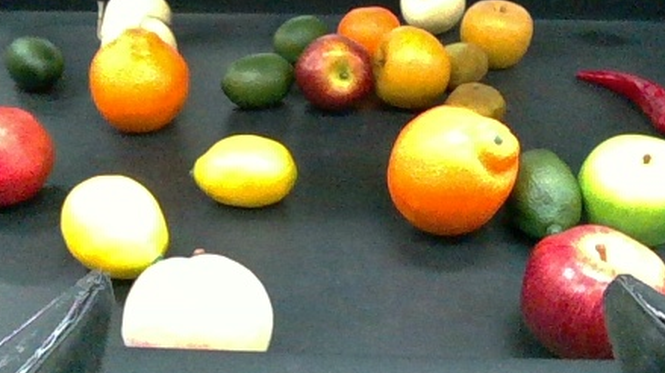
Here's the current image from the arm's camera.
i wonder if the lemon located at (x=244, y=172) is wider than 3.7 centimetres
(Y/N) Y
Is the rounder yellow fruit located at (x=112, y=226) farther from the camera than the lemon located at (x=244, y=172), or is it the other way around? lemon
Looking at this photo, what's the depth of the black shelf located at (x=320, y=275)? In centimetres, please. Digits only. 43.4
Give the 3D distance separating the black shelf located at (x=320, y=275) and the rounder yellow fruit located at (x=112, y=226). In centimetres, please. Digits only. 14.9
